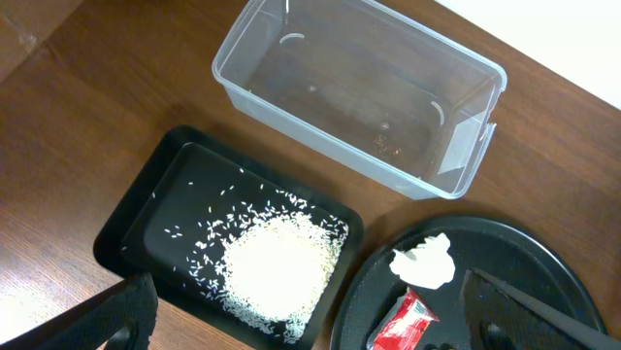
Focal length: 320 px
Input: Which side of the white tissue would you tap to send it away from the middle of the picture, right or left?
Output: left
Input: In which direction, right or left, would the white tissue travel across the frame if it were brought toward the middle?
Output: left
